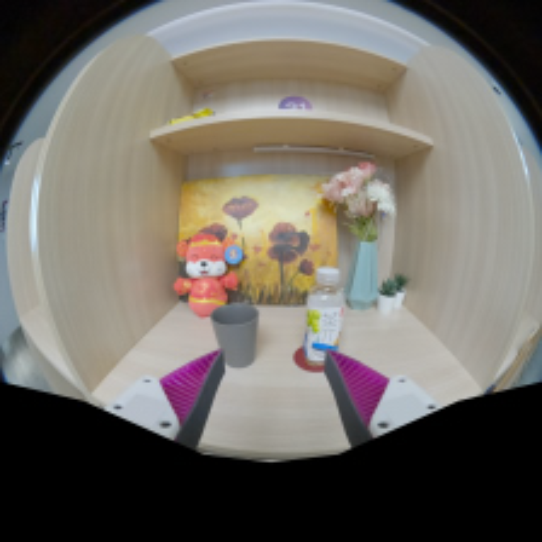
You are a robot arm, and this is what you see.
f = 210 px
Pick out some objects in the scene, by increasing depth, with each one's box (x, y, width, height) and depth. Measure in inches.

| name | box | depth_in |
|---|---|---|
| clear plastic bottle | [305, 266, 41, 99] | 12.9 |
| gray cup | [211, 302, 48, 66] | 13.4 |
| red round coaster | [293, 348, 31, 25] | 15.3 |
| pink and white flowers | [322, 162, 75, 80] | 18.6 |
| red plush toy | [174, 235, 63, 82] | 21.2 |
| purple round object | [278, 97, 34, 12] | 21.2 |
| small potted plant | [377, 278, 20, 37] | 21.5 |
| blue vase | [346, 242, 31, 68] | 22.3 |
| small potted plant | [394, 273, 15, 34] | 22.3 |
| yellow flower painting | [179, 174, 157, 131] | 24.2 |

